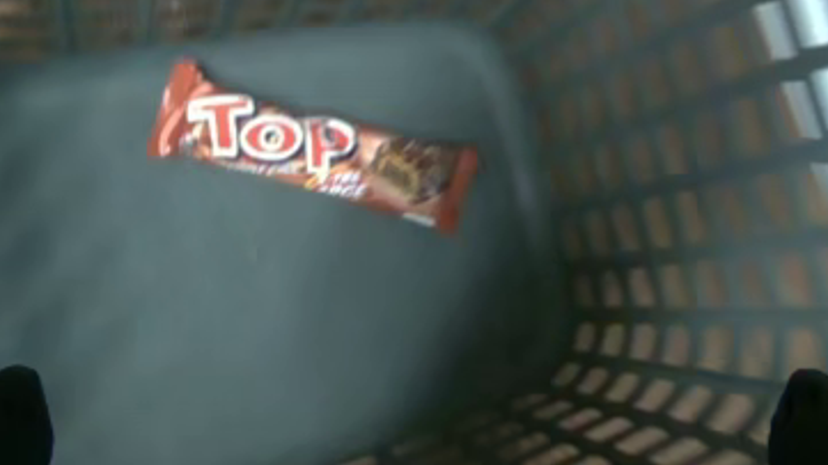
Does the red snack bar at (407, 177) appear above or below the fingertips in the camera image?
above

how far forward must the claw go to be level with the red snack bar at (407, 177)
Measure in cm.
30

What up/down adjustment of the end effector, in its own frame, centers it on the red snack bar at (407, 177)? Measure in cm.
down 13

